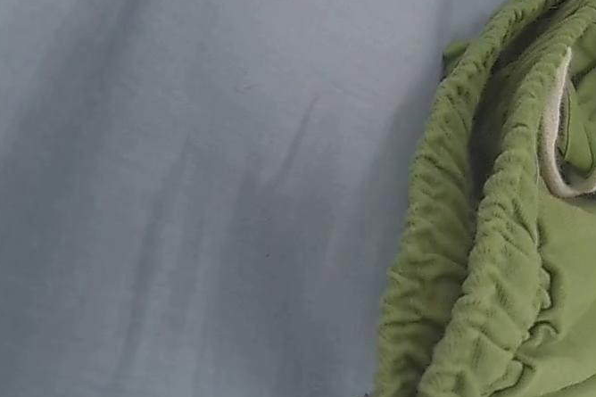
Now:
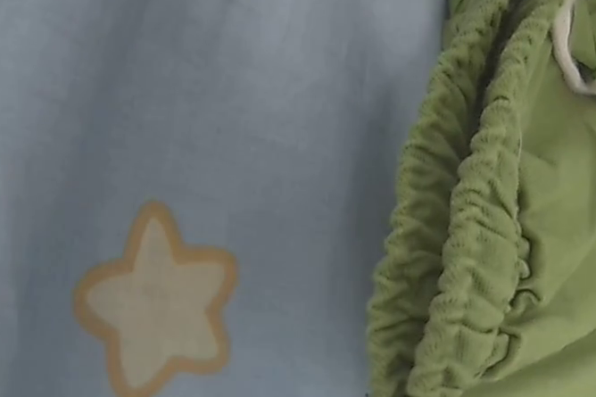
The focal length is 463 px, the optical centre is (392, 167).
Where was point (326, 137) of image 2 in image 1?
out of view
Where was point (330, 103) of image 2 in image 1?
out of view
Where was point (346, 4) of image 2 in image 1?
[271, 327]
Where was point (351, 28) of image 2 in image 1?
[278, 357]
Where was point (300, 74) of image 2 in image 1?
out of view
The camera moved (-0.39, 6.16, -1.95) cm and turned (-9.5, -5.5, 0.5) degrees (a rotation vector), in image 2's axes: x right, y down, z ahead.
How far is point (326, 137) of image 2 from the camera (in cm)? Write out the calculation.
Match in image 1: out of view, so can't triangulate
Depth by eye ≈ 11.4 cm
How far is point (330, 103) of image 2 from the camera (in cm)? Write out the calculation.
Match in image 1: out of view, so can't triangulate
Depth by eye ≈ 11.5 cm
